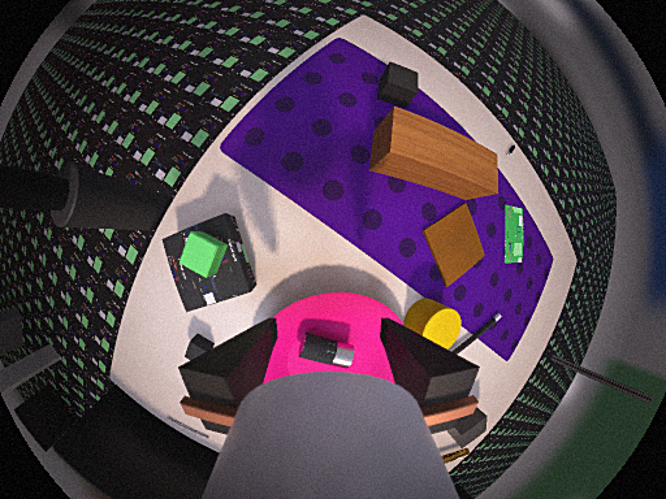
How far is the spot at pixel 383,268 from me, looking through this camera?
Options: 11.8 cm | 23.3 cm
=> 23.3 cm
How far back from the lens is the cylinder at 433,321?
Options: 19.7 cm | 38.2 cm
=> 19.7 cm
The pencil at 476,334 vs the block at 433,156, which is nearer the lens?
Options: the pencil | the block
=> the block
